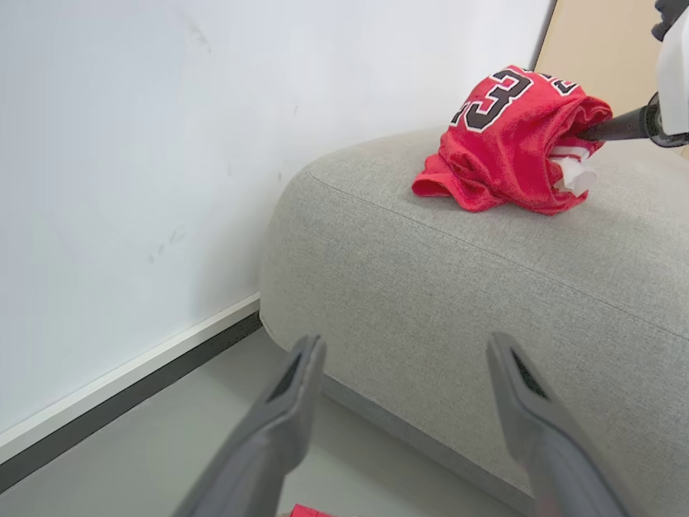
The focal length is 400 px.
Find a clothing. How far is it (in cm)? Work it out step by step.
Location: (525, 112)
Edge pixels: (495, 205), (535, 72)
Size in pixels = sqrt((535 - 495)^2 + (205 - 72)^2) = 139 px
True size: about 13.7 cm
Depth = focal length * true size / size in pixels = 400 * 13.7 / 139 = 39.4 cm
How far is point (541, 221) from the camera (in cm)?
39.1
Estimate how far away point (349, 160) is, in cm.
45.1
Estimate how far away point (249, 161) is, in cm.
52.7
